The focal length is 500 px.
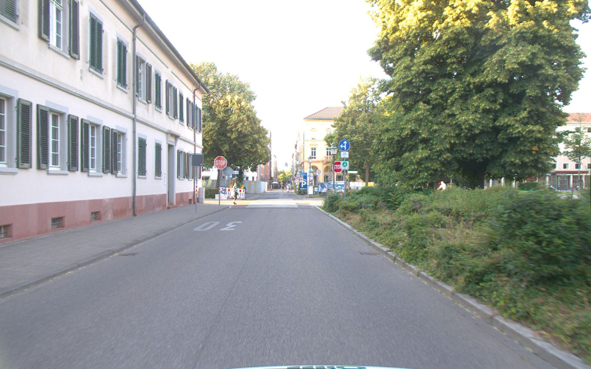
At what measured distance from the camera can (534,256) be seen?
5.67 meters

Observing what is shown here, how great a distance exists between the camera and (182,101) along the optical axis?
104 feet

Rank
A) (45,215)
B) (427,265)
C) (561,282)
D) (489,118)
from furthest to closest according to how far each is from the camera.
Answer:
1. (489,118)
2. (45,215)
3. (427,265)
4. (561,282)

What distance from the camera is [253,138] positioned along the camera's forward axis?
53079 mm

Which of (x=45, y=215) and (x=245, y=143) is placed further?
(x=245, y=143)

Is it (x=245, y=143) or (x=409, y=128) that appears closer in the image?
(x=409, y=128)

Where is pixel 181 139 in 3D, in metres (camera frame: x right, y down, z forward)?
(-7.34, -2.48, 30.79)

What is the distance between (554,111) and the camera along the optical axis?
26.6 m

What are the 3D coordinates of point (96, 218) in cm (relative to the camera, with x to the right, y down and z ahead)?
(-714, 125, 1745)

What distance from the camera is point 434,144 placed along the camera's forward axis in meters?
24.5

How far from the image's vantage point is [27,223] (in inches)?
492

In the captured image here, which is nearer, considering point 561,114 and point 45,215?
point 45,215

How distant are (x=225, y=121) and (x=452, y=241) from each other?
166 feet

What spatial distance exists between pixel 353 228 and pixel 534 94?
12044mm

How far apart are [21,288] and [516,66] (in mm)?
21582

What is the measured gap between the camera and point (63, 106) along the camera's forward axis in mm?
14597

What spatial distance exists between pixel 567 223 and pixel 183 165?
2836 cm

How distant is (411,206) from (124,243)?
1091cm

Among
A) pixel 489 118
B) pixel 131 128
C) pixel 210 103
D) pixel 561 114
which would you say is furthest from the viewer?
pixel 210 103

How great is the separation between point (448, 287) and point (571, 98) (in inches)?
842

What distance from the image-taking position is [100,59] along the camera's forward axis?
696 inches

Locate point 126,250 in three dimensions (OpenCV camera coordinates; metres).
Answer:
(-4.35, 1.64, 12.39)

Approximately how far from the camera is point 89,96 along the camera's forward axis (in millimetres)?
16515
